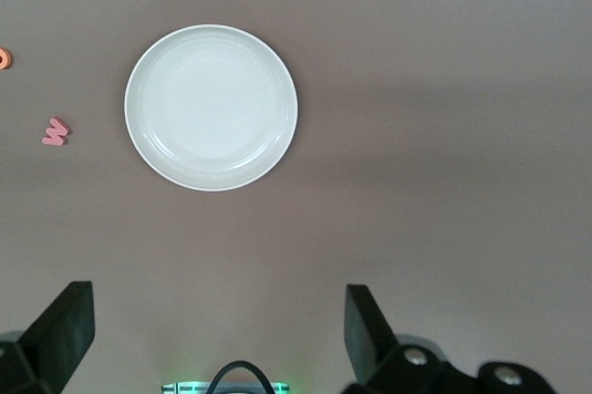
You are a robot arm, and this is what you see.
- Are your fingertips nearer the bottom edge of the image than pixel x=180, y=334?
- No.
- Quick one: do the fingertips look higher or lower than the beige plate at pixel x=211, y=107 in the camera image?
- In the camera image, the fingertips appear lower than the beige plate at pixel x=211, y=107.
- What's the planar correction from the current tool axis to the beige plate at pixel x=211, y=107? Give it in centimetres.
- To line the gripper up with the beige plate at pixel x=211, y=107 in its own frame, it should move 3.4 cm to the left and 5.4 cm up.
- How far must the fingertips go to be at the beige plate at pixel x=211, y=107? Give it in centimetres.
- The straight-line distance between the gripper tips and the beige plate at pixel x=211, y=107 is 36.5 cm.
